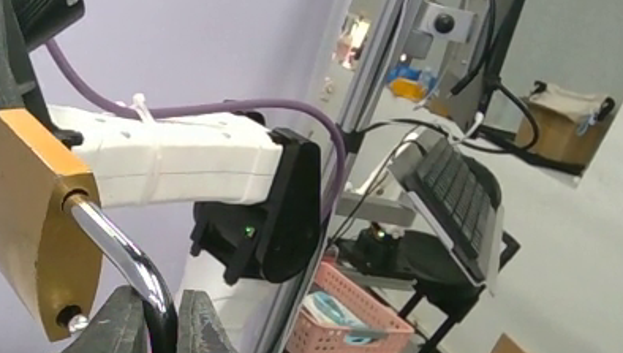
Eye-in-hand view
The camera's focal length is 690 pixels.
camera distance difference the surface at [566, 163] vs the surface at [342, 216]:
1.920 m
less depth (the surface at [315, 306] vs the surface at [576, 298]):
the surface at [315, 306]
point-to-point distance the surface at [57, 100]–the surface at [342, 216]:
0.424 m
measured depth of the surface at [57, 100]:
0.759 m
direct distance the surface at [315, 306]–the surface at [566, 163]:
1.989 m
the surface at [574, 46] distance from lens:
2.916 m
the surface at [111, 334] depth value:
0.105 m
